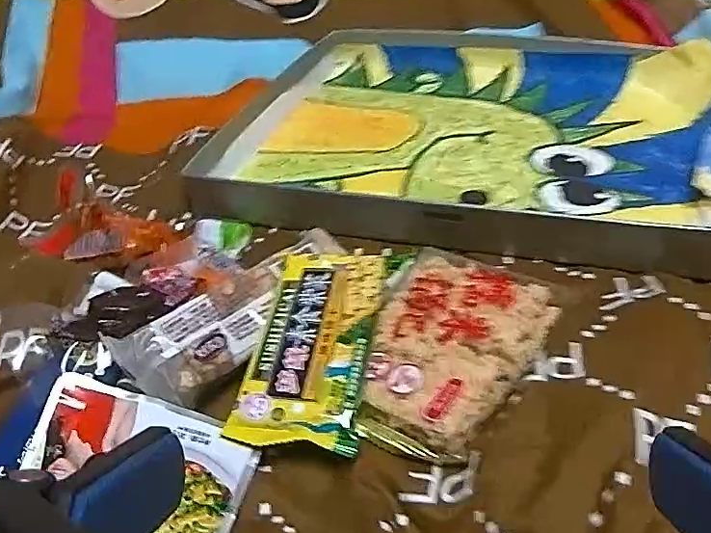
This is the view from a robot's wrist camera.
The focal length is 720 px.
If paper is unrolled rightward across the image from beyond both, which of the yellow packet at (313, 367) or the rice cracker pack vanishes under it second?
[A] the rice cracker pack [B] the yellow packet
[A] the rice cracker pack
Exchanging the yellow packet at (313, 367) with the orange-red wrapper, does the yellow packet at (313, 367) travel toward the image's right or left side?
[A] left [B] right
[A] left
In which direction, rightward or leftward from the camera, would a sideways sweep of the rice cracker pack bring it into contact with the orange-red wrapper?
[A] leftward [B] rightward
[A] leftward
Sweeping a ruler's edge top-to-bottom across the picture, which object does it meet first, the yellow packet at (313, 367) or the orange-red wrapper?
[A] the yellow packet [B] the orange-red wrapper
[B] the orange-red wrapper
